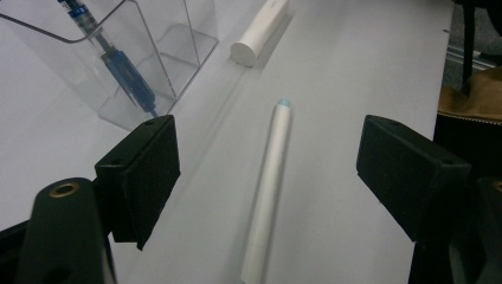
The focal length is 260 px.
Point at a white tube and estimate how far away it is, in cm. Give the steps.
Position in the image: (246, 49)
Edge pixels: (251, 24), (271, 36)
Apparent span = √((271 - 251)² + (36 - 24)²) = 23 px
Physical span ≈ 2.1 cm
Depth = focal length · physical span / apparent span = 260 · 2.1 / 23 = 23.7 cm
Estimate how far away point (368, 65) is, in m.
0.249
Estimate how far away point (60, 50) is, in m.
0.136
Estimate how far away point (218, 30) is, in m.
0.270
